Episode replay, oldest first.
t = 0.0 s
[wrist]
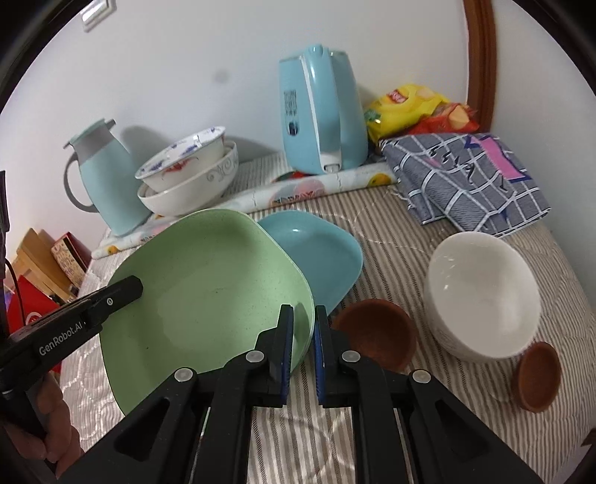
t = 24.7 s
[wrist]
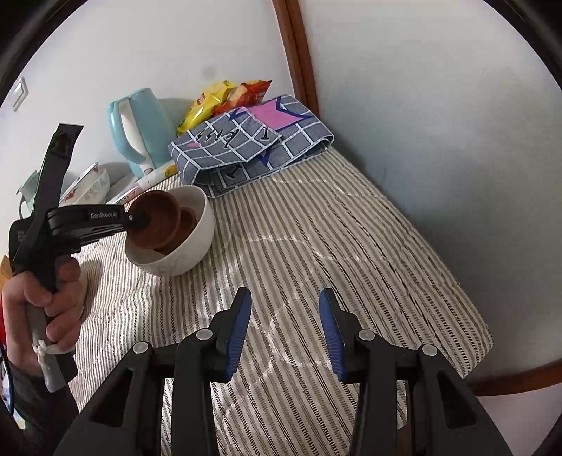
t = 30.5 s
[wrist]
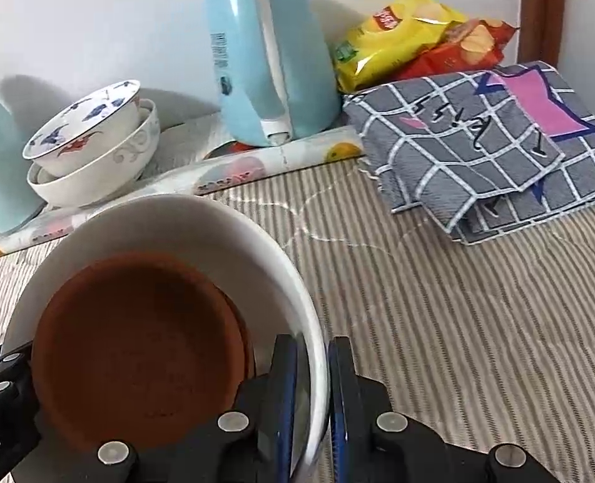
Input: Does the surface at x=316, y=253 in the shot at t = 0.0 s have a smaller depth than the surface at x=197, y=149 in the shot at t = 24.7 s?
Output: Yes.
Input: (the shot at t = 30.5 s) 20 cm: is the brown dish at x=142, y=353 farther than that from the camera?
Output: No.
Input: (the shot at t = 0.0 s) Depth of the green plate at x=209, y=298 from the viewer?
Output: 15.3 cm.
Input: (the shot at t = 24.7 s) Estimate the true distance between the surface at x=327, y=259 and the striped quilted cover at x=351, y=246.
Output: 3.1 cm.
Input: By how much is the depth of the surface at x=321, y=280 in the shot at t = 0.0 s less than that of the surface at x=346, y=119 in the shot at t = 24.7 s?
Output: 22.1 cm.
